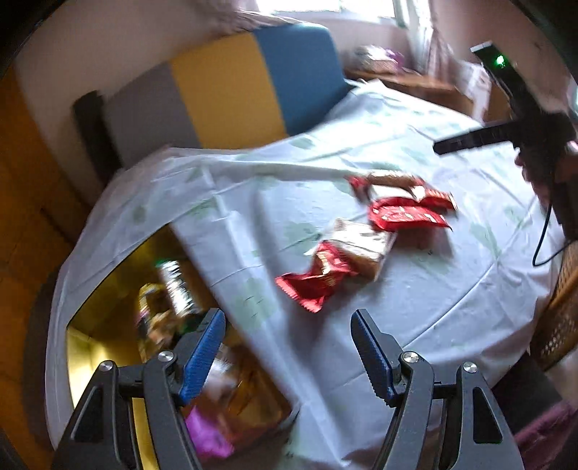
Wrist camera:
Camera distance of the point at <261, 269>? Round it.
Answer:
Approximately 26 centimetres
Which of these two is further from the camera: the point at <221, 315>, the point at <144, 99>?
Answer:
The point at <144, 99>
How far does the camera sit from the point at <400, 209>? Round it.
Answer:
Approximately 26 centimetres
